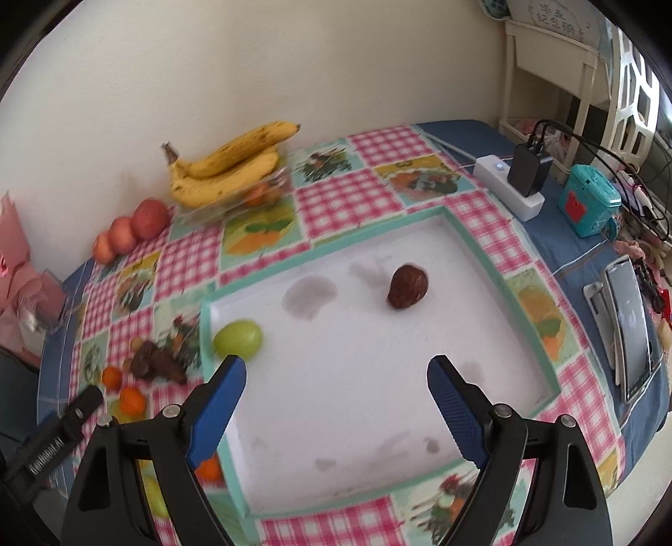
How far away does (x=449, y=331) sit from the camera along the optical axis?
0.716ft

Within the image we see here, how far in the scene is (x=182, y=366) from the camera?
25.3 cm

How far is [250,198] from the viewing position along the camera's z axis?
1.043 ft

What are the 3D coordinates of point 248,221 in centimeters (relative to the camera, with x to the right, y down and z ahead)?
(-12.4, -9.6, 34.7)

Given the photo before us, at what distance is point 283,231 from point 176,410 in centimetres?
27.4

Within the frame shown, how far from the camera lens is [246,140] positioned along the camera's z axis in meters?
0.306

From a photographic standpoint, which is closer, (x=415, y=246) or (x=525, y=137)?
(x=415, y=246)

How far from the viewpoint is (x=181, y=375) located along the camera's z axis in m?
0.230

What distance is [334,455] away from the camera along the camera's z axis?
0.603 feet

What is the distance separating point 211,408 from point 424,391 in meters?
0.177

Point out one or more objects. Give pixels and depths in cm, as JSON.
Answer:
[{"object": "white tray", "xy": [518, 378], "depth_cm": 18.2}, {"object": "green fruit", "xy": [238, 338], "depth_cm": 21.7}, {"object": "dark brown fruit", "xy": [408, 287], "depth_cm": 21.9}]

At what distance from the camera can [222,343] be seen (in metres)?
0.217

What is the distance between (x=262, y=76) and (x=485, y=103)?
47.7cm

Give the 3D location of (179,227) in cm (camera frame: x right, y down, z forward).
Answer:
(-28.2, -11.2, 39.6)

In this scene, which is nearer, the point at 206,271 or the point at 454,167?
the point at 206,271

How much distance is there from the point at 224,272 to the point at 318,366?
0.559ft

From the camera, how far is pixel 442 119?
429 millimetres
